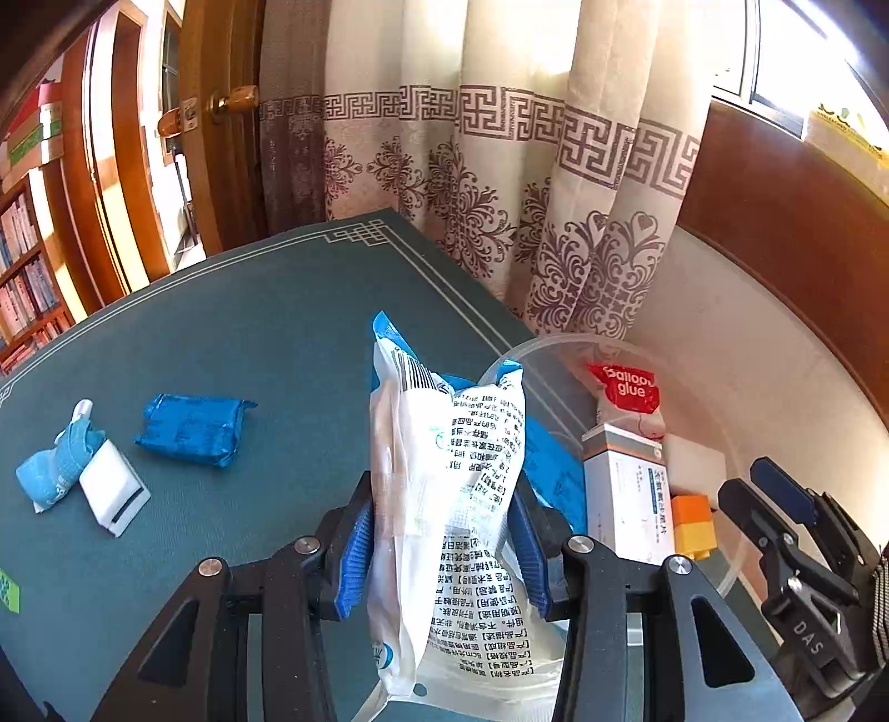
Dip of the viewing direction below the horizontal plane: 46 deg
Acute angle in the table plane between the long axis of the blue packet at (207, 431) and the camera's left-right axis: 2 deg
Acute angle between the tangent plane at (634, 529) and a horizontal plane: 19 deg
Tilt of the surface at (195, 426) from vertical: 86 deg
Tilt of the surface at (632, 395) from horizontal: 4 deg
